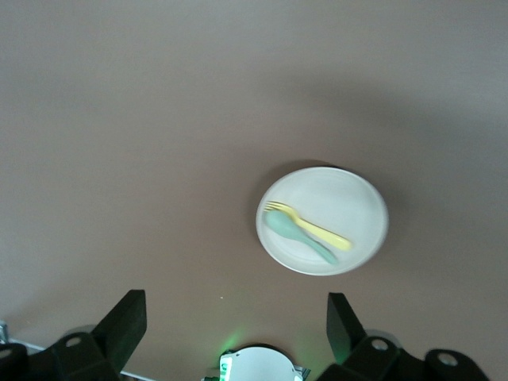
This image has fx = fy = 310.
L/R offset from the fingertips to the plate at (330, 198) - Right by 13 cm.
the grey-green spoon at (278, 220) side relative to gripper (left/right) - Right.
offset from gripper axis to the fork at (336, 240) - Right by 14 cm; down by 5 cm.
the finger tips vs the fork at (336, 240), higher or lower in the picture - Lower.
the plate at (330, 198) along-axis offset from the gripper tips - 33 cm.
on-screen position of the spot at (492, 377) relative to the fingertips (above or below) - Below.
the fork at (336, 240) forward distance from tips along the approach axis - 35 cm.
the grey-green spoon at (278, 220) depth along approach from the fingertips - 34 cm.
